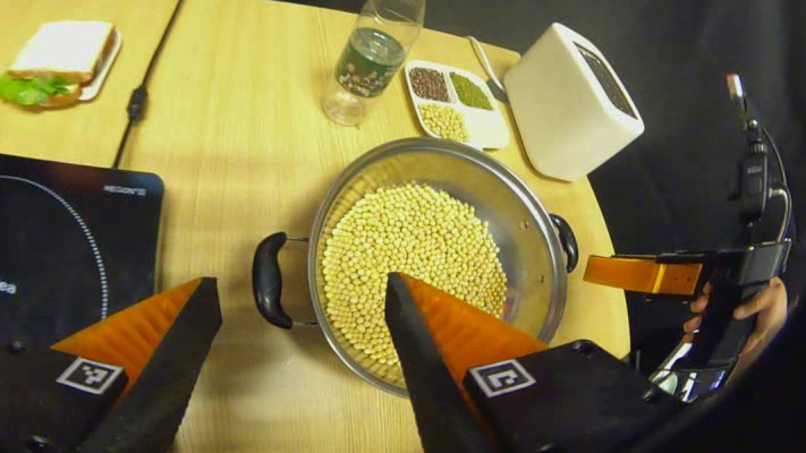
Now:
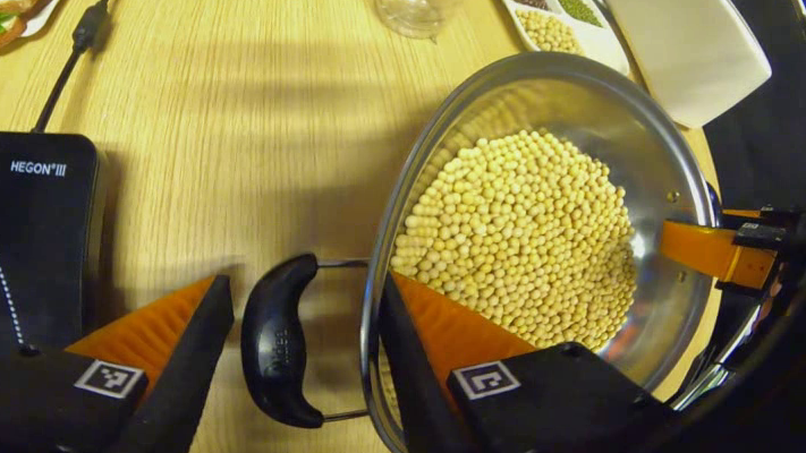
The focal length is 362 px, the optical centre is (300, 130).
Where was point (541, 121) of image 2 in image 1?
[421, 178]
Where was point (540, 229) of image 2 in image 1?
[420, 243]
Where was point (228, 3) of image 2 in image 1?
[226, 95]
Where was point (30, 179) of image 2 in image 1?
[119, 197]
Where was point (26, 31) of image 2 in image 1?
[82, 95]
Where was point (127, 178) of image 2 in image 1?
[165, 203]
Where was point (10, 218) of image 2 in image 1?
[103, 218]
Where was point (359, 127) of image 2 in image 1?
[306, 180]
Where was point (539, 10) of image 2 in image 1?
[437, 102]
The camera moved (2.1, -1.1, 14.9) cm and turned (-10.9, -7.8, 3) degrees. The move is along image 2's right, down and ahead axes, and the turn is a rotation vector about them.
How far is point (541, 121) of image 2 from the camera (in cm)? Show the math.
In image 1: (421, 178)
Lens distortion: too large to triangulate
Estimated depth ≈ 19.9 cm
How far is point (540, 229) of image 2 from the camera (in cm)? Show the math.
In image 1: (420, 243)
Lens distortion: too large to triangulate
Estimated depth ≈ 18.5 cm
